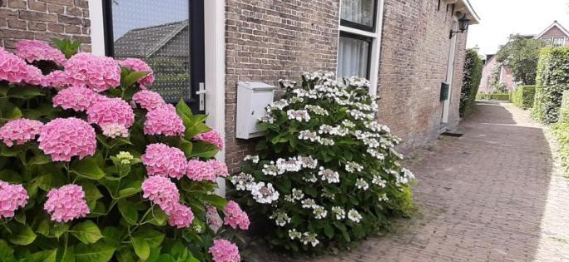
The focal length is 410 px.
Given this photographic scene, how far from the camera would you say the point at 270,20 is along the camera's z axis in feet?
14.7

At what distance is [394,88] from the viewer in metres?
8.17

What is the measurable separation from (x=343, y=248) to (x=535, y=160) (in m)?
6.61

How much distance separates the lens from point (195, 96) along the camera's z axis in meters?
3.83

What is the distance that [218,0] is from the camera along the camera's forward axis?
3.75 meters

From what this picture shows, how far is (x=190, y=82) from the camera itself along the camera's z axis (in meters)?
3.83

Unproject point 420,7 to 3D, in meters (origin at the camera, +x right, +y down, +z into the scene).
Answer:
(2.61, -2.44, 8.97)

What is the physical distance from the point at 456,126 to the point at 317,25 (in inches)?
417

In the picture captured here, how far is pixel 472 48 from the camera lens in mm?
20622

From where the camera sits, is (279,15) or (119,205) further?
(279,15)

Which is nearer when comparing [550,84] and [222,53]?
[222,53]

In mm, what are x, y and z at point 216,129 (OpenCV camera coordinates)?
(-669, -13, 3889)

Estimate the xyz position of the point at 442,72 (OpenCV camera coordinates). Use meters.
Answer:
(4.13, -1.52, 12.09)

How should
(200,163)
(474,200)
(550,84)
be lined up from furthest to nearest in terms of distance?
(550,84) > (474,200) > (200,163)

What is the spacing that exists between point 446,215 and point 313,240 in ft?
7.43

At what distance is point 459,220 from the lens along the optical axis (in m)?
5.15

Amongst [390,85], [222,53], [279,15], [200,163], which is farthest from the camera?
[390,85]

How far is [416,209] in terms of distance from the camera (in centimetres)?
541

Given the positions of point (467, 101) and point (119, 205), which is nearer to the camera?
point (119, 205)

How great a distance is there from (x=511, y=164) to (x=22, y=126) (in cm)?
881

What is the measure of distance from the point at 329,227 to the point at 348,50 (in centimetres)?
352

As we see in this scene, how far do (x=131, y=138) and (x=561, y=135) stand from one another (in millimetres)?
11319

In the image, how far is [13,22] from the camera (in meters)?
2.30
